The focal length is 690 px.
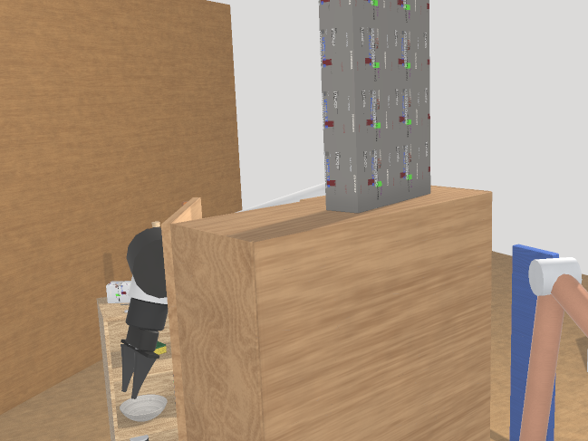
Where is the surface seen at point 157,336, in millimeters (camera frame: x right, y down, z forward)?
(-239, 203, 1226)

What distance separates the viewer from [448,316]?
1.033 metres

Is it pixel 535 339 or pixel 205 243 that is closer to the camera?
pixel 205 243

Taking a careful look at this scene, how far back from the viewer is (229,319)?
33.09 inches

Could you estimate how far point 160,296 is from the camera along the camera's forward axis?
121.4 centimetres

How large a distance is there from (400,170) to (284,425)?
0.396 metres

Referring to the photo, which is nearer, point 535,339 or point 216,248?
point 216,248

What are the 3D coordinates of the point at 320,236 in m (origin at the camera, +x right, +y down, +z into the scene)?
(0.032, 0.020, 0.845)

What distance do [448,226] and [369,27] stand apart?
12.14 inches

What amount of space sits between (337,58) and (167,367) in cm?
199.8

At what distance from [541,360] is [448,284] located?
0.181 m

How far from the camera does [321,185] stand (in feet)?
4.279

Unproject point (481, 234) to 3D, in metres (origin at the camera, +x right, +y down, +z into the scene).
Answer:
(0.292, 0.023, 1.063)

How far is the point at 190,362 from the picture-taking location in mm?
932

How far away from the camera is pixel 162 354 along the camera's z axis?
9.206 ft

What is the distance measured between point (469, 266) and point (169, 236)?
456 millimetres

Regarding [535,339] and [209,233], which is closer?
[209,233]

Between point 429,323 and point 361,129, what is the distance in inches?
12.05

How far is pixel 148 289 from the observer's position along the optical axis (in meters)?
1.205

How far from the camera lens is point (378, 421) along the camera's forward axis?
0.955m

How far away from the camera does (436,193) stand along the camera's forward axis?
3.538 ft
